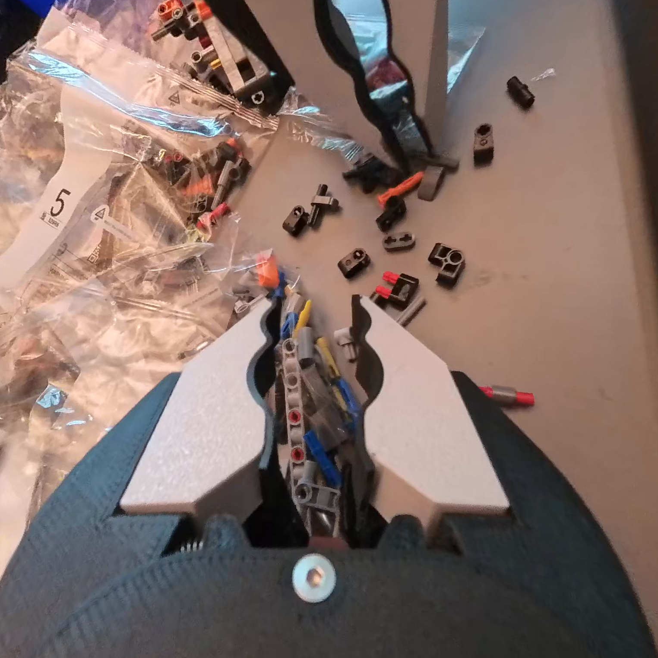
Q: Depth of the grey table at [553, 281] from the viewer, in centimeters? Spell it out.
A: Fifteen centimetres
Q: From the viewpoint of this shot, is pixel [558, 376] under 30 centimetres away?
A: Yes
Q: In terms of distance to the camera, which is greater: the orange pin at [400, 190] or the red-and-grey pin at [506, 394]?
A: The orange pin
